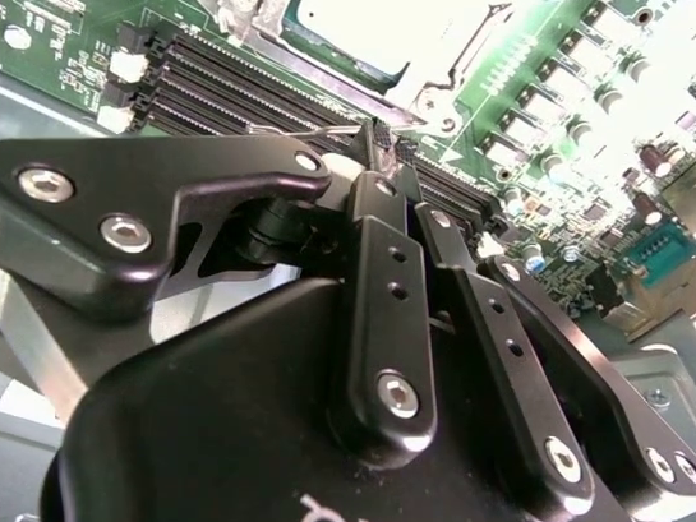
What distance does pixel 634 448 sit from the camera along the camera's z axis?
0.307 feet

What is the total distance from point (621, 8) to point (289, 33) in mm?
105

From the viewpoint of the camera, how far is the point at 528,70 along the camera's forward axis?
6.86 inches

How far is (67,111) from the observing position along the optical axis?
185 millimetres

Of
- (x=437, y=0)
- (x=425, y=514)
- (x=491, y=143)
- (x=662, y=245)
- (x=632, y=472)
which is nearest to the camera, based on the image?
(x=425, y=514)

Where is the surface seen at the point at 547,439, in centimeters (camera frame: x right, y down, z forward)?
(3.1, 2.8, 7.9)

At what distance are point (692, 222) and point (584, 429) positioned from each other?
119 millimetres

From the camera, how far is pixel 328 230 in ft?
0.399

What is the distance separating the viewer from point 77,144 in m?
0.084

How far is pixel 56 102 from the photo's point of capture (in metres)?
0.185

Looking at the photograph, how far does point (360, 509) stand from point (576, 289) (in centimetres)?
20.5

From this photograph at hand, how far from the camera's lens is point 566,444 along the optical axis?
8.0 cm

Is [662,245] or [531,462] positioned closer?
[531,462]

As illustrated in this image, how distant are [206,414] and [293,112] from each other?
14.2 cm

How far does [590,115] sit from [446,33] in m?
0.063

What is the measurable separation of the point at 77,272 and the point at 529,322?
9.5cm

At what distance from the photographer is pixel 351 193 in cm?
12.5

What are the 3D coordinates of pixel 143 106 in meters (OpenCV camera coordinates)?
(-0.071, -0.053, 0.174)

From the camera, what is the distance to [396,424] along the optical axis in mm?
67

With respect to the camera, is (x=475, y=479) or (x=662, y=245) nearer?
(x=475, y=479)

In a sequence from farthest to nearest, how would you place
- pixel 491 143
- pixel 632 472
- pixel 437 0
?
pixel 491 143
pixel 437 0
pixel 632 472

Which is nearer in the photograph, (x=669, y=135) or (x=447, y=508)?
(x=447, y=508)

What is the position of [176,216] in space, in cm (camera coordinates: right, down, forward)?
(-2.8, -0.7, 8.4)
